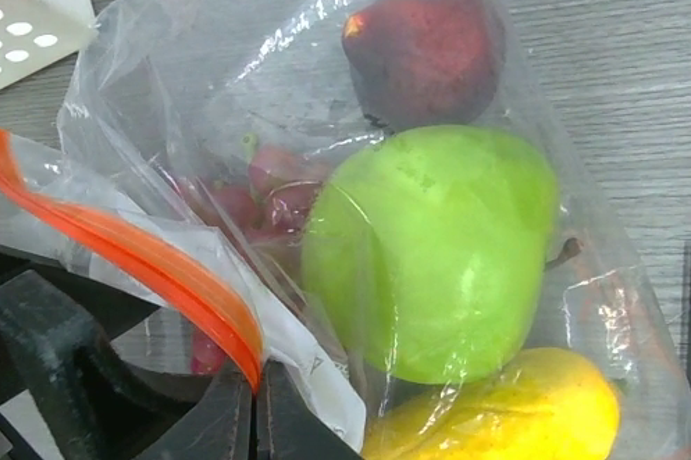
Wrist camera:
I need the width of the green apple @ column 433, row 217. Reply in plain English.
=> It measures about 6.6 cm.
what is distance of the green apple @ column 433, row 217 to the camera
Reply in plain English.
=> Depth: 15.9 cm.
